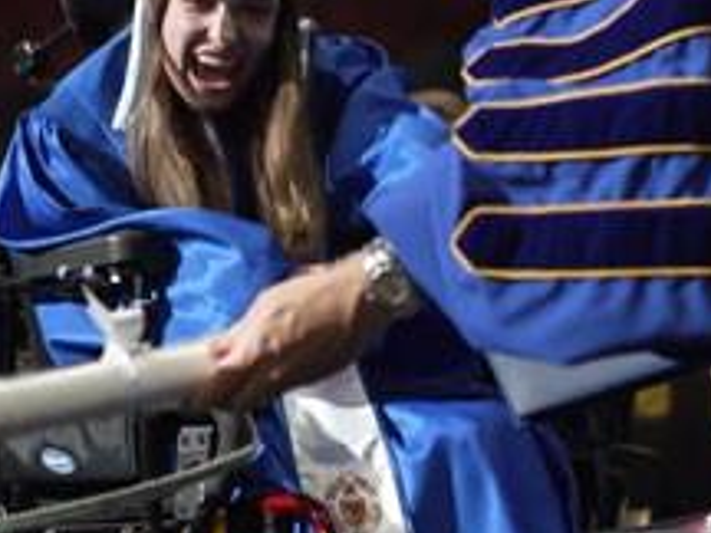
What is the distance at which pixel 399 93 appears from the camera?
14.5ft

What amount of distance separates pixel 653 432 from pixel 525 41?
10.8 m

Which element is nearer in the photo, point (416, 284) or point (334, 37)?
point (416, 284)

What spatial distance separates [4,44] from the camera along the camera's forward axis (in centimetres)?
2044

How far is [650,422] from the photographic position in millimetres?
12586

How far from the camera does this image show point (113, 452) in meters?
4.08

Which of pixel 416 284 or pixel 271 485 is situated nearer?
pixel 416 284

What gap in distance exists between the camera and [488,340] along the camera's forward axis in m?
1.86

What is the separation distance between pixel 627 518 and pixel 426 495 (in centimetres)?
473

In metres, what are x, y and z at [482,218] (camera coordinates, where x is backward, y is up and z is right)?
(-1.86, 0.04, 0.09)

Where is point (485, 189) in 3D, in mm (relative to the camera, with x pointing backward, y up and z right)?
(-1876, 58, 97)

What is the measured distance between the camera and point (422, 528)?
148 inches

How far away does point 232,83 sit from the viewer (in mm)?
4303

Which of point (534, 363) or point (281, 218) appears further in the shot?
point (281, 218)

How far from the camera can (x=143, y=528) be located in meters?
4.02

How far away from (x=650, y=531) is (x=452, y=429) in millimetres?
947

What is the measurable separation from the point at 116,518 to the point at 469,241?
2241 mm

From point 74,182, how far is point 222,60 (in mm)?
324

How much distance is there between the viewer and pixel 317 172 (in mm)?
4314

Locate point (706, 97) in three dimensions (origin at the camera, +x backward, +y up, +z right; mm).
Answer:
(-1745, 117, 242)

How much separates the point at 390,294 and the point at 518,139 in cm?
19
